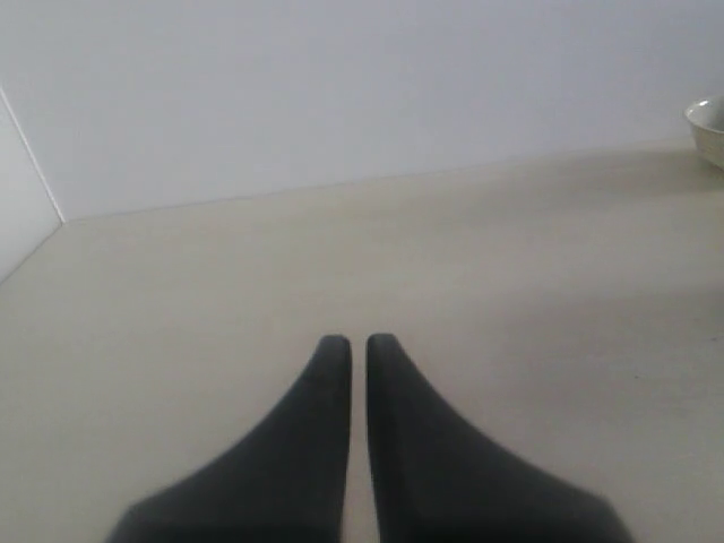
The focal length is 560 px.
the surface at (699, 408) z distance from camera:
32.9 centimetres
camera-to-surface at (603, 166) distance:
63.7 centimetres
farther-by the surface at (477, 220) vs the surface at (160, 337):
9.3 centimetres
farther of the surface at (715, 144) and the surface at (304, 391):
The surface at (715, 144)
distance camera to the surface at (31, 41):
62.1 centimetres
spatial distance the surface at (160, 337) to the surface at (715, 144):
55.0 centimetres
